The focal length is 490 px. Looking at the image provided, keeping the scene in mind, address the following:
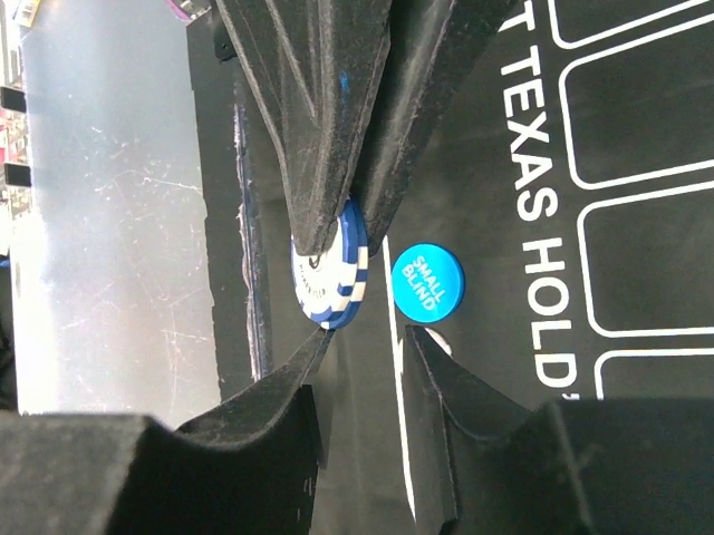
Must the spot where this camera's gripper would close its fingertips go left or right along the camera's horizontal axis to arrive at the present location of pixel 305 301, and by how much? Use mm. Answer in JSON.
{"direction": "left", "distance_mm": 19}

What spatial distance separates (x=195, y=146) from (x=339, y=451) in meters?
0.302

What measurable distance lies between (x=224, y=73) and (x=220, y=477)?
0.442 m

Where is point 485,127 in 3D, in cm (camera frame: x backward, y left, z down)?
(-28.8, -7.8, -8.4)

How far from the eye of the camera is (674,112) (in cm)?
23.0

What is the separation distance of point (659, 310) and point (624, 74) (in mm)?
122

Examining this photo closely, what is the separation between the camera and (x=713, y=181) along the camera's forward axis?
0.221 m

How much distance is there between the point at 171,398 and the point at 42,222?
35.5cm

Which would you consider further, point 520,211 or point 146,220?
point 146,220

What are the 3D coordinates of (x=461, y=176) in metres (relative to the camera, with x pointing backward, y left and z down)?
(-0.298, -0.065, -0.056)

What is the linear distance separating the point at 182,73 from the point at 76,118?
22.0 cm

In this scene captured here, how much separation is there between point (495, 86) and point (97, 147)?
18.97 inches

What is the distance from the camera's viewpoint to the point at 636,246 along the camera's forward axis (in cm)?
24.0

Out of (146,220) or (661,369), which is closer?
(661,369)

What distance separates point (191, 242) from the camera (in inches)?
18.20

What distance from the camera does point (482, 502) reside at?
0.176ft

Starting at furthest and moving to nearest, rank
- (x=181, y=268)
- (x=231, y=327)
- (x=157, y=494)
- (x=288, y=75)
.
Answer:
1. (x=181, y=268)
2. (x=231, y=327)
3. (x=288, y=75)
4. (x=157, y=494)

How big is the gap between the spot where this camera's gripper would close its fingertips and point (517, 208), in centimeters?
16.5

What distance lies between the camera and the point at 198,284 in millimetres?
456

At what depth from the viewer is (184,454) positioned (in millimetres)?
42

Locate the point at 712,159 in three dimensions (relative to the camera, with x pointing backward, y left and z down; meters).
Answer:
(-0.221, -0.168, -0.051)

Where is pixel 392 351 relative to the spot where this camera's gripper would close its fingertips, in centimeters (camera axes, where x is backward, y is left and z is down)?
(-17.9, -2.0, 3.7)

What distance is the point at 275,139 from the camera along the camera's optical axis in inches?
5.10

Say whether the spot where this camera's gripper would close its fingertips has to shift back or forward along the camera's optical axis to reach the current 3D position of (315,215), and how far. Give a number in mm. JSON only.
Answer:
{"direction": "back", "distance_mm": 32}

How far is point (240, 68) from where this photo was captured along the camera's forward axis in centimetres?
41.9

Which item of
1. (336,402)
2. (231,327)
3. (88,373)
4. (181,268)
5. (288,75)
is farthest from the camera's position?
(88,373)

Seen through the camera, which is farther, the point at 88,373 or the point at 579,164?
the point at 88,373
